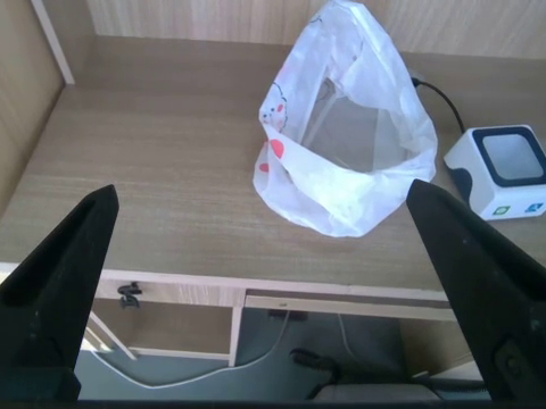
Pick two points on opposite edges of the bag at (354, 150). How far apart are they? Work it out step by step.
True size ≈ 23.3 cm
Edge pixels: (282, 66), (400, 203)
Apparent size = √((400 − 282)² + (203 − 66)²) = 181 px
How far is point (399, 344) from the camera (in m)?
1.073
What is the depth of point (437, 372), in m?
0.886
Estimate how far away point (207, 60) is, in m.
0.662
